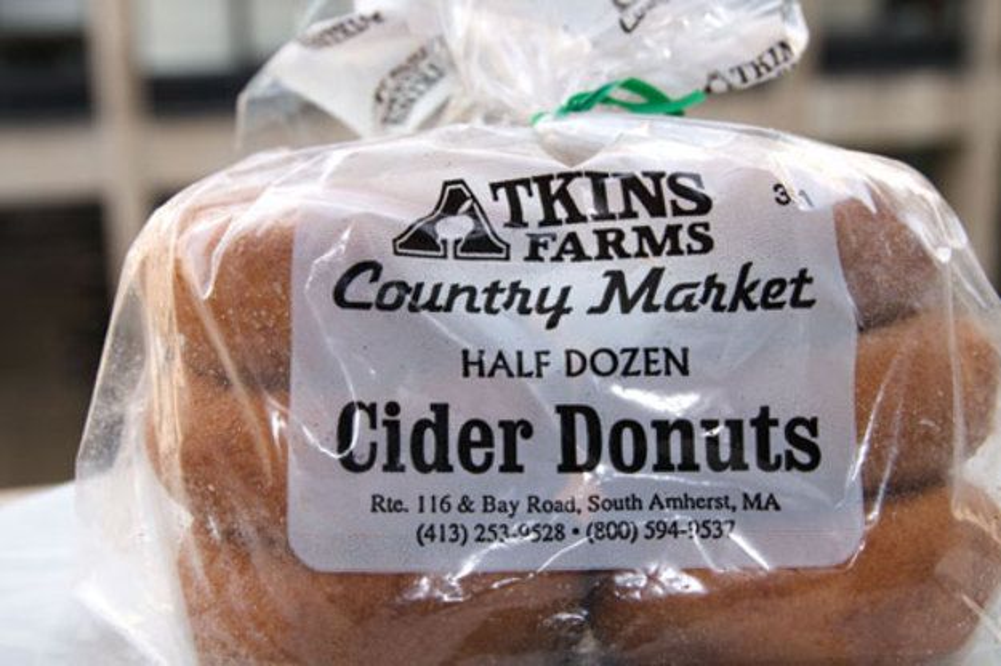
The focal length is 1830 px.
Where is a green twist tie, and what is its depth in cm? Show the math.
Location: (631, 106)
Opposite edges: (532, 117), (705, 96)
Size in the image = sqrt((705 - 532)**2 + (117 - 96)**2) = 174 px
True size ~ 3.9 cm
Depth = focal length * true size / size in the image = 1830 * 3.9 / 174 = 41.0 cm
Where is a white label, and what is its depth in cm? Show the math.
Location: (572, 370)
Opposite edges: (293, 370), (851, 370)
Size in the image = 851 - 293 = 558 px
True size ~ 10.0 cm
Depth = focal length * true size / size in the image = 1830 * 10.0 / 558 = 32.8 cm
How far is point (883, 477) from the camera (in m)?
0.33
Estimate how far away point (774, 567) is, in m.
0.33
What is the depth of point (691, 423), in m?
0.33
